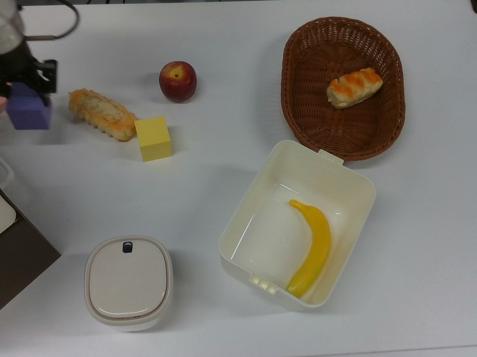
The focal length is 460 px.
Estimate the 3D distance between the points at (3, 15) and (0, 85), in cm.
17.7
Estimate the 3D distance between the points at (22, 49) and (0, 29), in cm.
7.1
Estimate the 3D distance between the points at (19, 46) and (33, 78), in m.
0.10
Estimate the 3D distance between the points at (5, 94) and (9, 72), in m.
0.11
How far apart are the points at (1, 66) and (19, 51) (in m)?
0.04
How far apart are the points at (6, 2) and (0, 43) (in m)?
0.06
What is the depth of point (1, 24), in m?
0.61
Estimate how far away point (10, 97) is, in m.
0.81
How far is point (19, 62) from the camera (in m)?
0.69
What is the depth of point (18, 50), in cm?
67.6
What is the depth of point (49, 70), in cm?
74.2
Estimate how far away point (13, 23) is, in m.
0.63
